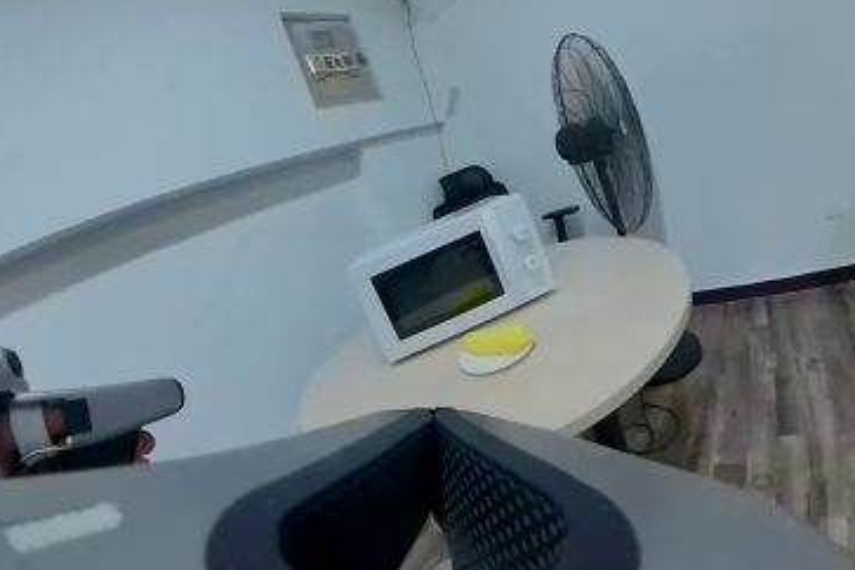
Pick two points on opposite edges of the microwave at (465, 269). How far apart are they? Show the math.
Real size ~ 43.3 cm
Edge pixels: (367, 312), (540, 238)
Size in the image = sqrt((540 - 367)**2 + (312 - 238)**2) = 188 px
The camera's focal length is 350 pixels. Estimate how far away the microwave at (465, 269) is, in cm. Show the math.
Distance = focal length * real size / size in the image = 350 * 43.3 / 188 = 80.6 cm
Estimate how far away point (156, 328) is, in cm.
109.9
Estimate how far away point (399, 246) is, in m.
0.788
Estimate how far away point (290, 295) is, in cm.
149.5
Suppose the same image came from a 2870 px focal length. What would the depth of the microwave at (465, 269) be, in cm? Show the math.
Distance = focal length * real size / size in the image = 2870 * 43.3 / 188 = 661.0 cm
